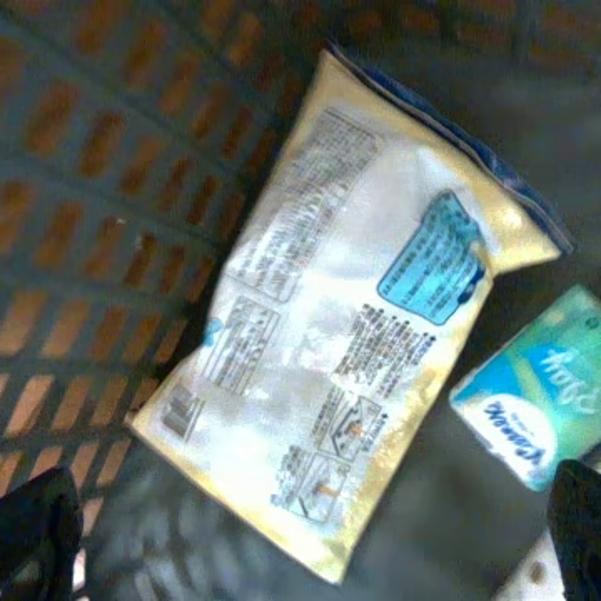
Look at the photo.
Operator question: how far should I jog the arm left/right and up/down to center on the grey perforated bin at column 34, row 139? I need it in millimetres. Roughly is fine. Tell me briefly.
Answer:
Shift 93 millimetres to the left and 42 millimetres up.
My fingers vs the green packet: how far apart, left to right? I need it in millimetres. Roughly is fine. Tell me briefly.
Answer:
Should be 101 millimetres to the right.
How far must you still advance to be level with the grey perforated bin? I need it in millimetres. Roughly is fine. Tell me briefly.
Answer:
Close to 111 millimetres.
what depth is the green packet at
I need it in millimetres. Roughly is fine. Tell me briefly.
Answer:
226 millimetres, roughly.
